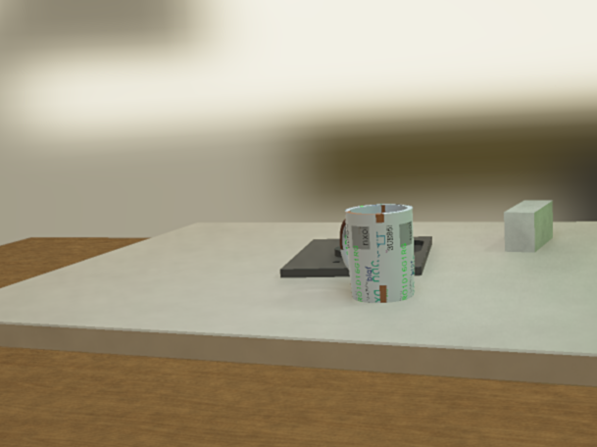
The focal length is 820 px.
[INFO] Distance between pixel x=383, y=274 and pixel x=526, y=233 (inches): 12 in
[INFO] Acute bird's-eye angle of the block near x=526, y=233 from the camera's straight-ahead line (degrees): 30°
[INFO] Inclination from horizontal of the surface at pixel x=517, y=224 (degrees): 90°
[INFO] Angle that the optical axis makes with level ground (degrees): 9°
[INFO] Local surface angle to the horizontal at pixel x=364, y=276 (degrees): 88°
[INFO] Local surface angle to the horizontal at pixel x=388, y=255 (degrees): 89°
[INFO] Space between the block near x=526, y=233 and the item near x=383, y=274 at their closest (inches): 9 in
